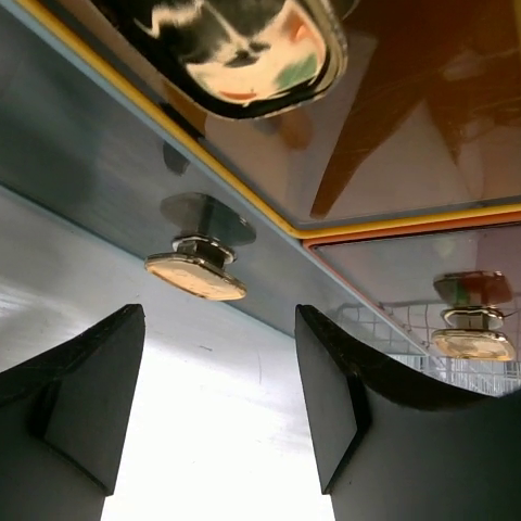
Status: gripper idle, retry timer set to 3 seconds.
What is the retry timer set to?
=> 3 seconds
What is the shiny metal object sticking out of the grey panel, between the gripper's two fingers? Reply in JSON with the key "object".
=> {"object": "knob"}
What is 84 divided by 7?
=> 84 divided by 7 is 12.
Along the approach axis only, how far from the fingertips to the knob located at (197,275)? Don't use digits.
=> one centimetre
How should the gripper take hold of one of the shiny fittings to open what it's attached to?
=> Grip it firmly and pull straight out.
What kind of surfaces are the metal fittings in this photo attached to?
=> They are attached to smooth, shiny panels that look like drawer or cabinet fronts, some with yellow or orange edges.
